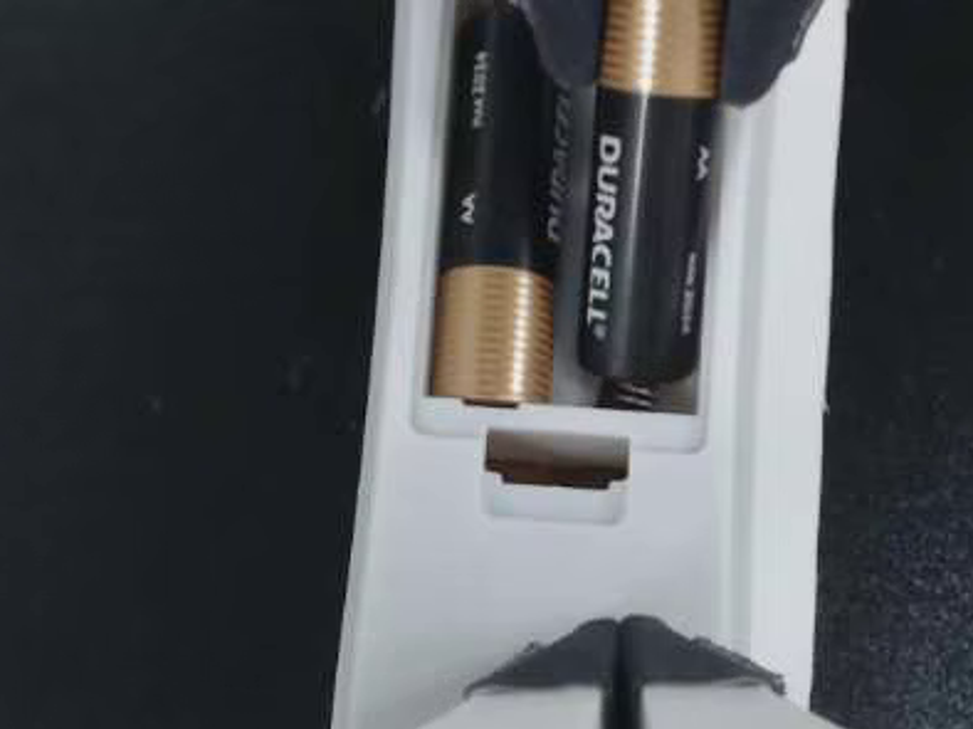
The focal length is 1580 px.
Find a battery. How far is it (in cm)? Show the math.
Position in the image: (507, 149)
Edge pixels: (444, 199), (560, 207)
Size in the image = sqrt((560 - 444)**2 + (207 - 199)**2) = 116 px
Real size ~ 1.3 cm
Depth = focal length * real size / size in the image = 1580 * 1.3 / 116 = 17.7 cm
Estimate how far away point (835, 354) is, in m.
0.198
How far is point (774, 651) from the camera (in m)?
0.186
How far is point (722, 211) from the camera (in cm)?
17.7
